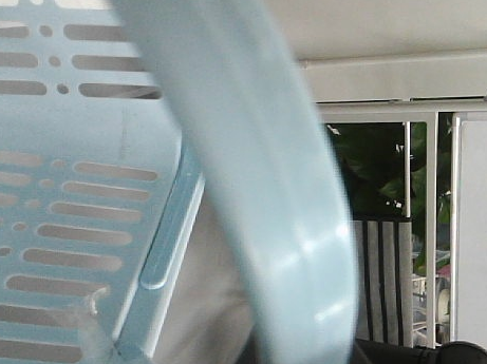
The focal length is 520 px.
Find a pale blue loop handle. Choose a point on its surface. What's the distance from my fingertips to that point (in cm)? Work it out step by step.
Where the fingertips would meet: pixel (296, 355), depth ≈ 12.0 cm
Pale blue loop handle: pixel (219, 58), depth ≈ 6.2 cm
Ahead = object depth − fingertip depth = 6.2 − 12.0 = -5.8 cm
Right of the fingertips ≈ -0.9 cm
Down from the fingertips ≈ -5.0 cm
Total distance = √(ahead² + right² + down²) = √((-5.8)² + (-0.9)² + (-5.0)²) = 7.7 cm
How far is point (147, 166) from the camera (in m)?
0.307
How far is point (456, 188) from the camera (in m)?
1.121
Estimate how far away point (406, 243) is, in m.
1.218
